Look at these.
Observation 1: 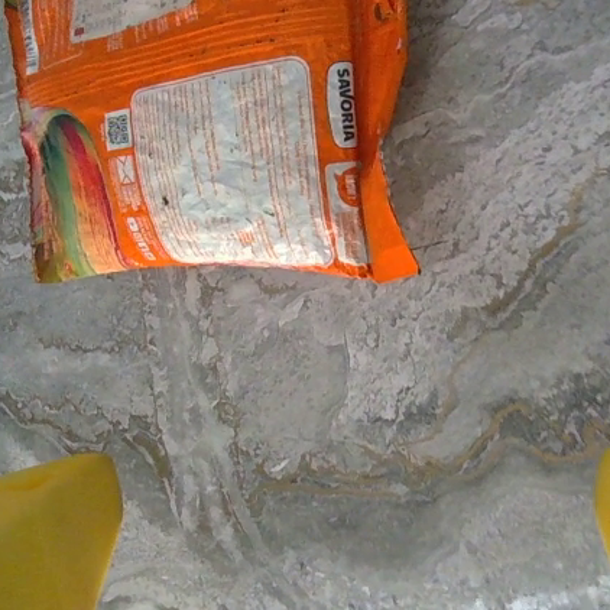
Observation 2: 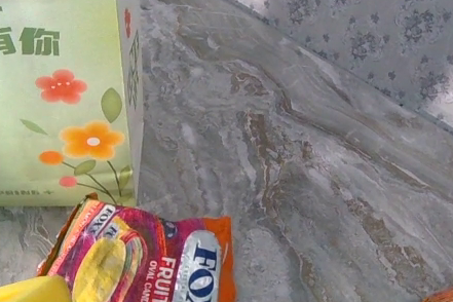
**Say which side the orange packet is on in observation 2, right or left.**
left

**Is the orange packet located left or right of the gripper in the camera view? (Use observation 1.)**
left

